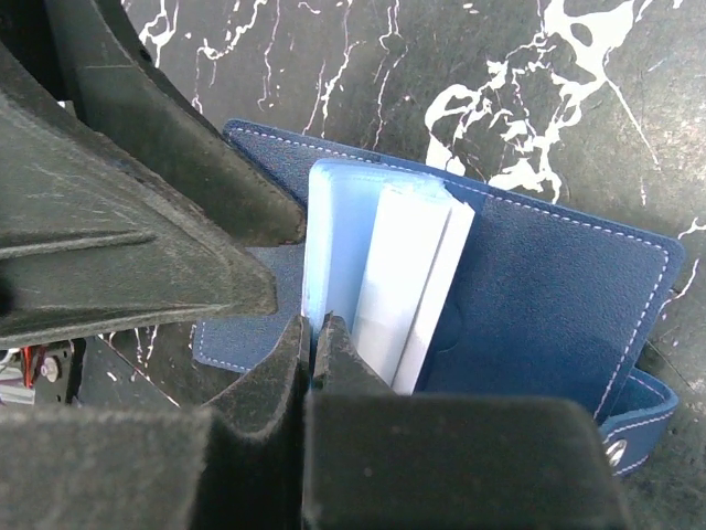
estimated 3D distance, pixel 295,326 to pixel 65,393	316mm
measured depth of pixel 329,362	100mm
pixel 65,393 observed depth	356mm
